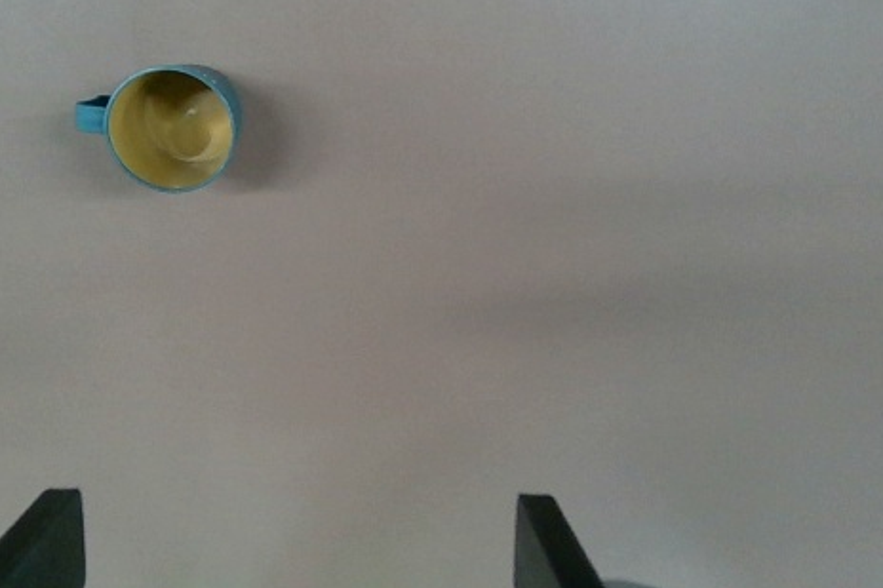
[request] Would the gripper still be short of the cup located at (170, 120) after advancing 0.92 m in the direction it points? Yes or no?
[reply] No.
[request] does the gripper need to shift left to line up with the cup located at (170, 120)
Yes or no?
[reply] Yes.
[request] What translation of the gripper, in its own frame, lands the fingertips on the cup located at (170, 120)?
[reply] Left: 0.126 m, up: 0.106 m, forward: 0.415 m.
